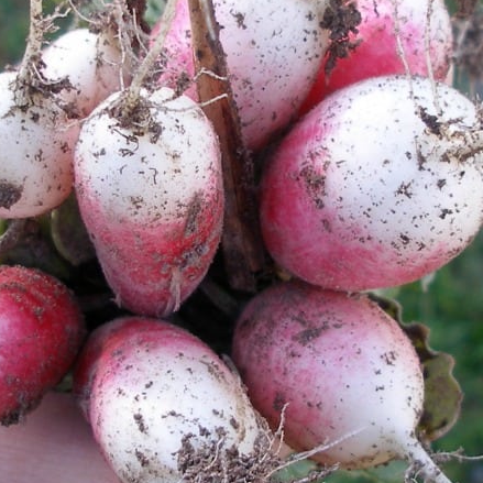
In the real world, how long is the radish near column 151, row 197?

0.041 meters

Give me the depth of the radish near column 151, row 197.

0.286 meters

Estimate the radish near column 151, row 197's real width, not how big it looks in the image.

0.026 meters

